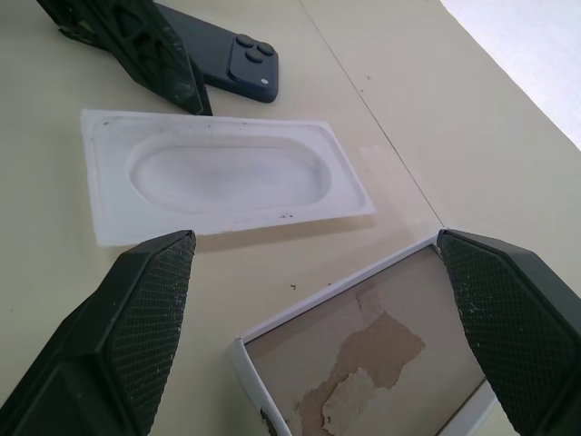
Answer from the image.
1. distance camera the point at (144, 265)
2.8 in
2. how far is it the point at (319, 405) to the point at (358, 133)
8.9 in
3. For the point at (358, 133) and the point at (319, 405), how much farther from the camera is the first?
6.2 in
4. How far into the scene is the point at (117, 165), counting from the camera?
7.3 in
